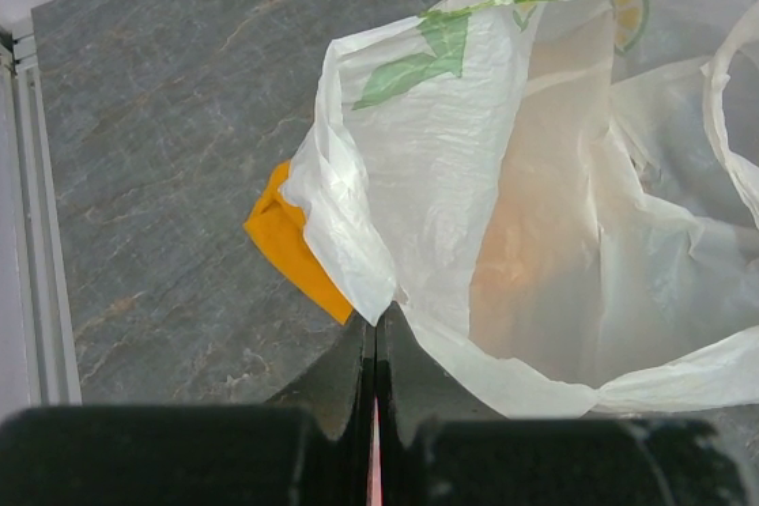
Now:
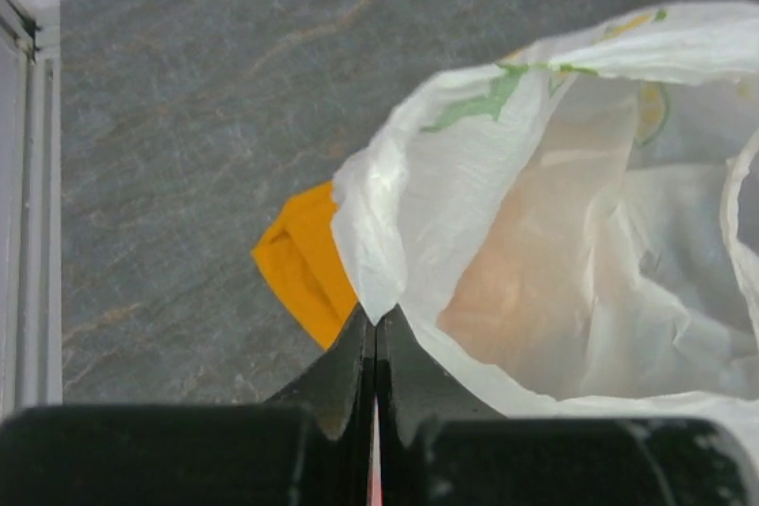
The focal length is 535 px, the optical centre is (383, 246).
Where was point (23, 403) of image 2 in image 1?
[47, 400]
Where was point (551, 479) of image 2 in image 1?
on the gripper
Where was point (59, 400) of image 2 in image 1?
[77, 395]
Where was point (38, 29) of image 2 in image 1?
[15, 42]
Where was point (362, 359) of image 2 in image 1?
on the gripper
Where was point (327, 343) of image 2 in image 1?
[331, 308]
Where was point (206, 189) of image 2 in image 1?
[193, 171]
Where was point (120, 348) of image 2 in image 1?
[129, 338]
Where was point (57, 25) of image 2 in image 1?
[32, 34]
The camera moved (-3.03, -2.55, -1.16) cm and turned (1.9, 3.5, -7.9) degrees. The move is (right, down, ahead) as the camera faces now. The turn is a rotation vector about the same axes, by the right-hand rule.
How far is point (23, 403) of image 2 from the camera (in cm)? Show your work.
In image 1: (47, 400)
Lens distortion: small
Corrected for the turn = (47, 400) rotated by (-1.9, -3.5, 7.9) degrees = (-24, 374)
Shift in x = -24 − 23 = -47 px
Pixels from centre = -24 − 383 = -407 px
Depth = (focal length × move right − pixels from centre × move ahead) ÷ shift = (535 × (-3.03) − (-407) × (-1.16)) ÷ (-47) = (-1621.05 − 472.12) ÷ (-47) = -2093.17 ÷ (-47) = 44.5 cm
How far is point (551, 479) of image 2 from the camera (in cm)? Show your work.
In image 1: it moves with the camera, so can't triangulate
Estimated depth ≈ 3.1 cm
